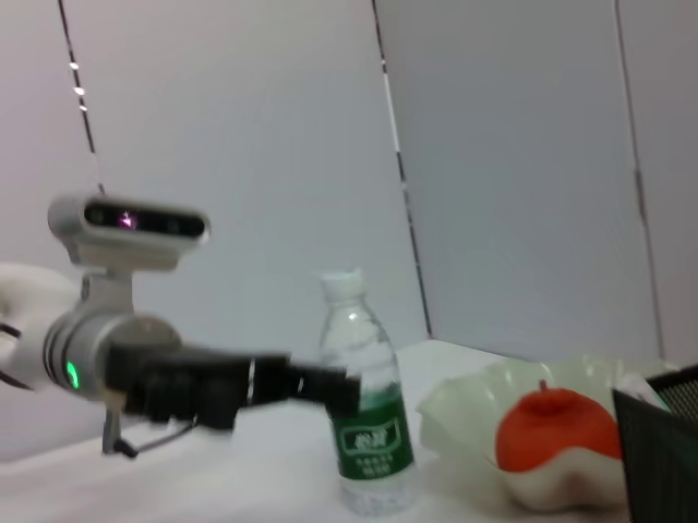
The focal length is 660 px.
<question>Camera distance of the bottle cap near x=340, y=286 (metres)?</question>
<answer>~0.483 metres</answer>
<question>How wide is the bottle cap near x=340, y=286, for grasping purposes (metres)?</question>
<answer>~0.021 metres</answer>
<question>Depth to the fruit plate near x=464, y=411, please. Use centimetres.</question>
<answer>~56.6 centimetres</answer>
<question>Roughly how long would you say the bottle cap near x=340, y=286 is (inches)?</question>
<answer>~1.2 inches</answer>
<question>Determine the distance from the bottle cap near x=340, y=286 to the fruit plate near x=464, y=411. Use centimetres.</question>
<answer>~17.3 centimetres</answer>
